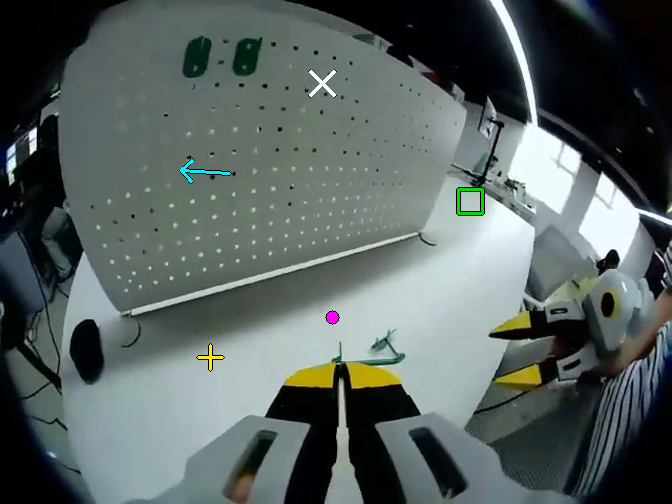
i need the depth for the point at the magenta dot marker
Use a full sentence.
The z-distance from the camera to the point at the magenta dot marker is 0.320m.

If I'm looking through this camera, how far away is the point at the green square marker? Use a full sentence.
The point at the green square marker has a depth from the camera of 1.125m.

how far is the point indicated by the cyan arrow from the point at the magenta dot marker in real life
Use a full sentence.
Measured in 3D, the distance from the point at the magenta dot marker to the point indicated by the cyan arrow is 0.278m.

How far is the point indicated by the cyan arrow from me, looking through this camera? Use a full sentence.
By my estimate, the point indicated by the cyan arrow is 0.177m from the camera.

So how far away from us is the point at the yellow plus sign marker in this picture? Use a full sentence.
The z-distance from the camera to the point at the yellow plus sign marker is 0.224m.

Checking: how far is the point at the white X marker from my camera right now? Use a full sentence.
In camera coordinates, the point at the white X marker has a depth of 0.203m.

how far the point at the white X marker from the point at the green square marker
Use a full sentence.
The Euclidean distance from the point at the white X marker to the point at the green square marker measures 1.235m.

